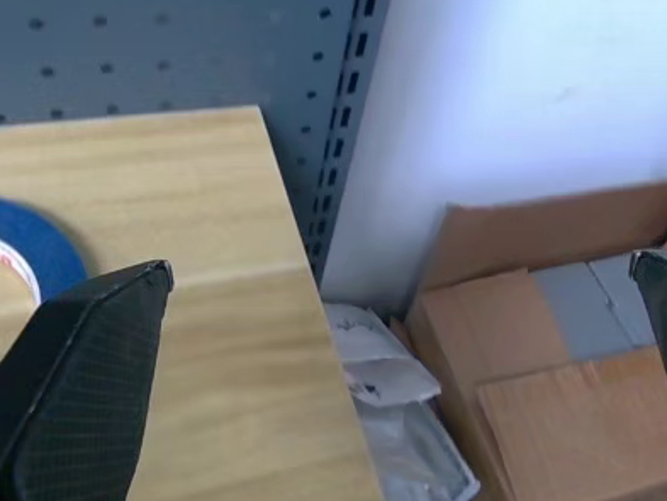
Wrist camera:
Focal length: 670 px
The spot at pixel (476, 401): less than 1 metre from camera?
Yes
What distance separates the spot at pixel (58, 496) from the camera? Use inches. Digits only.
2.7
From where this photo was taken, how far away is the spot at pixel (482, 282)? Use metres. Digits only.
0.822
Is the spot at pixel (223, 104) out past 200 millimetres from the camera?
Yes
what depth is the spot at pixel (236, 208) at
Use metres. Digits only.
0.319
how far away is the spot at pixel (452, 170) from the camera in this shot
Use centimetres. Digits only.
65.1
